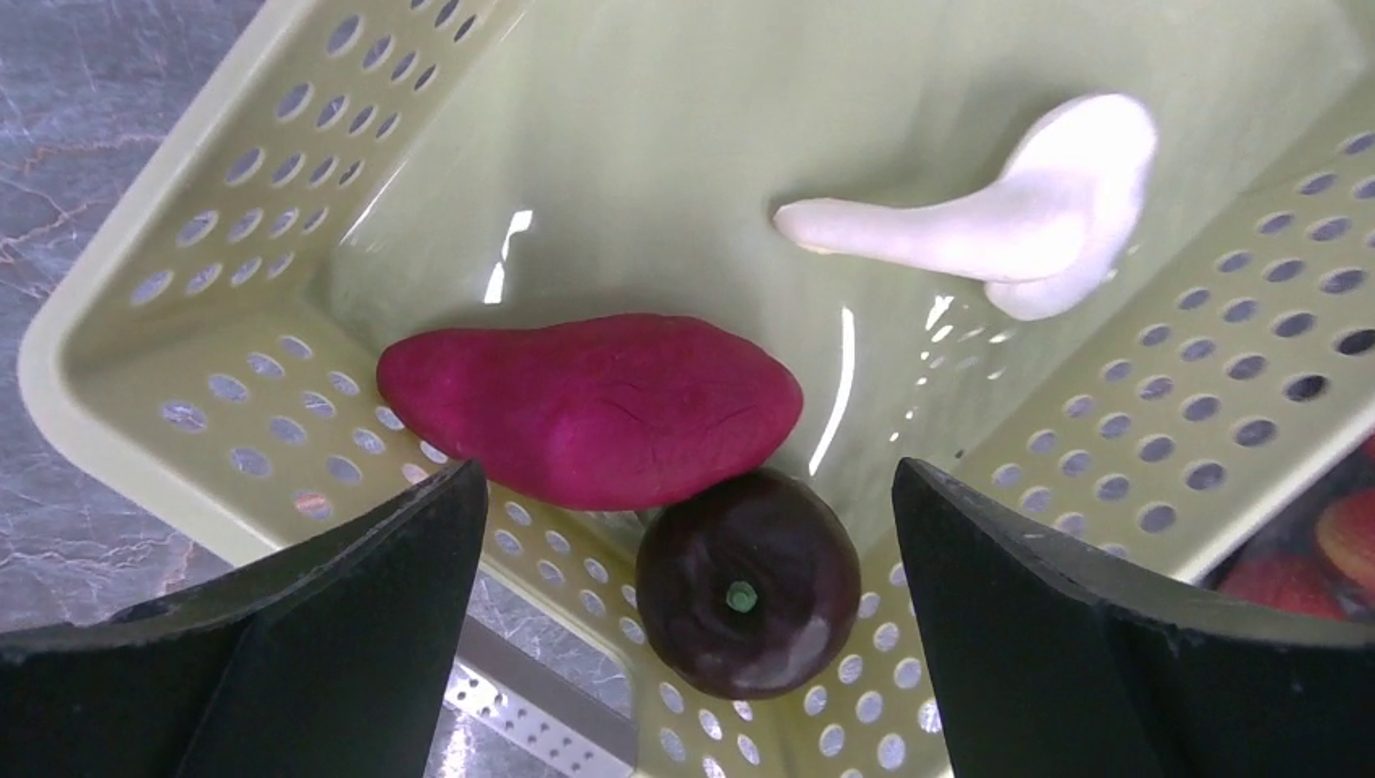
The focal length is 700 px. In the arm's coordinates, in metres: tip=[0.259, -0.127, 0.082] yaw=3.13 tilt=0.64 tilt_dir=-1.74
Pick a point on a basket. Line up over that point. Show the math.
Basket: at (498, 162)
Going straight down, the gripper lands at: (678, 440)
Error right in the picture ≈ -0.045 m
Error up in the picture ≈ 0.067 m
Picture right, in the arm's axes = (cos(yaw), sin(yaw)) = (cos(3.13), sin(3.13)) = (-1.000, 0.012)
Picture up, in the arm's axes = (-sin(yaw), cos(yaw)) = (-0.012, -1.000)
Move = error right * picture right + error up * picture up = -0.045 * (-1.000, 0.012) + 0.067 * (-0.012, -1.000) = (0.044, -0.068) m
Target = tip + move = (0.259, -0.127) + (0.044, -0.068) = (0.303, -0.195) m
Length of the move = sqrt(0.044^2 + (-0.068)^2) = 0.081 m
Lined up to begin with (within 0.02 m)? 0.081 >= 0.02, so no
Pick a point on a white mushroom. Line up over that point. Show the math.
White mushroom: at (1028, 235)
Going straight down, the gripper lands at: (678, 440)
Error right in the picture ≈ 0.090 m
Error up in the picture ≈ 0.048 m
Picture right, in the arm's axes = (cos(yaw), sin(yaw)) = (cos(3.13), sin(3.13)) = (-1.000, 0.012)
Picture up, in the arm's axes = (-sin(yaw), cos(yaw)) = (-0.012, -1.000)
Move = error right * picture right + error up * picture up = 0.090 * (-1.000, 0.012) + 0.048 * (-0.012, -1.000) = (-0.091, -0.047) m
Target = tip + move = (0.259, -0.127) + (-0.091, -0.047) = (0.168, -0.174) m
Length of the move = sqrt((-0.091)^2 + (-0.047)^2) = 0.102 m
Lined up to begin with (within 0.02 m)? 0.102 >= 0.02, so no
